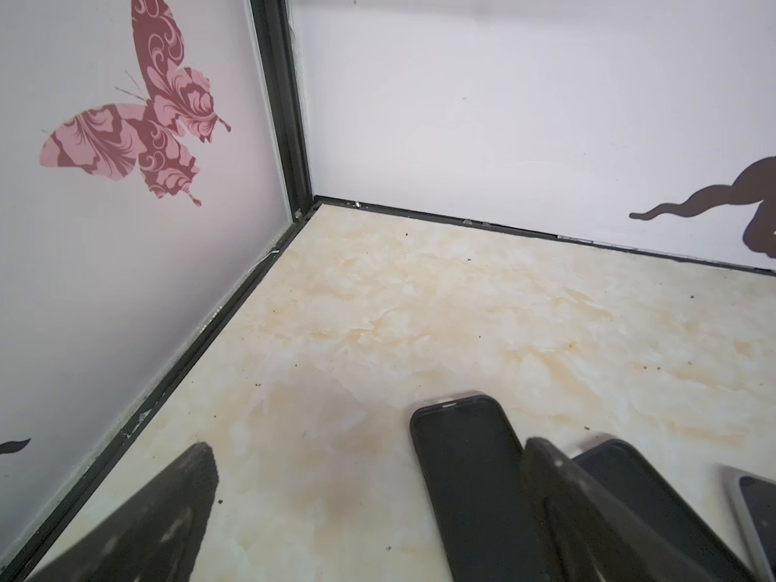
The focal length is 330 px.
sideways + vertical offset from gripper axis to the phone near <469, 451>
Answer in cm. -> right: 7.6; down: 12.2
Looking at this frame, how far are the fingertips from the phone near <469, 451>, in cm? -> 17.3
